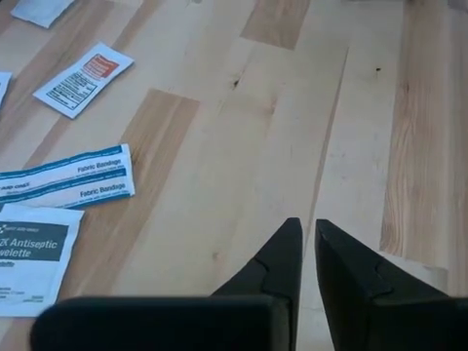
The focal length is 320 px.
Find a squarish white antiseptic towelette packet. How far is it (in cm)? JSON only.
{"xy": [19, 253], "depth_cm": 16.5}
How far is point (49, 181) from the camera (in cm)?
18.4
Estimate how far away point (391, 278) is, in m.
0.065
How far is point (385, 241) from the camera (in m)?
0.193
